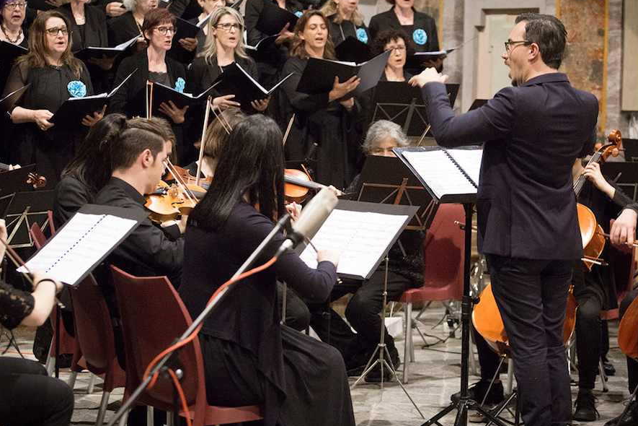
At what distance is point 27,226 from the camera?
28.1 ft

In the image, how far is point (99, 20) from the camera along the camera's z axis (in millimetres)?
11315

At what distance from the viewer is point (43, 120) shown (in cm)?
966

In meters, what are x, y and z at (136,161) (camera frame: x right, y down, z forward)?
(-0.65, -0.18, 6.96)

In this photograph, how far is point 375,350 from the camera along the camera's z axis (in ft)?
30.4

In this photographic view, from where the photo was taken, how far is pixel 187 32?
1129cm

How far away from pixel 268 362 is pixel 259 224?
398 millimetres

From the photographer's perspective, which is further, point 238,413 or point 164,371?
point 238,413

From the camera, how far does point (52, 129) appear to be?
393 inches

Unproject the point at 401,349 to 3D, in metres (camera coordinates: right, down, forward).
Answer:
(0.46, 0.77, 11.08)

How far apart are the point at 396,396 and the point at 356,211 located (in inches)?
94.0

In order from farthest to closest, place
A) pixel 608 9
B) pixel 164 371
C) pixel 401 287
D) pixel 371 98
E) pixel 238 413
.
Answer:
1. pixel 608 9
2. pixel 371 98
3. pixel 401 287
4. pixel 238 413
5. pixel 164 371

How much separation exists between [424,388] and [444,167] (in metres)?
2.47

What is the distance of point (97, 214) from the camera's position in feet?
19.6

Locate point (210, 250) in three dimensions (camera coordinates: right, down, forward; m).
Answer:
(-0.31, 0.10, 5.52)

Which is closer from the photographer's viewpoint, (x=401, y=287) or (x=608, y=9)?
(x=401, y=287)

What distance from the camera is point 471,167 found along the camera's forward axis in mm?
7122

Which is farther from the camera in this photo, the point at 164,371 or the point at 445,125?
the point at 445,125

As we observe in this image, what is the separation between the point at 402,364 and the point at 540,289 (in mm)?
3782

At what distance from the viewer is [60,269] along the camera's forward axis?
218 inches

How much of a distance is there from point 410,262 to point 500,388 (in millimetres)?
1034

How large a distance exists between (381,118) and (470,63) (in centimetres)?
807

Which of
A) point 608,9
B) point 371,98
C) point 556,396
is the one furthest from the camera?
point 608,9
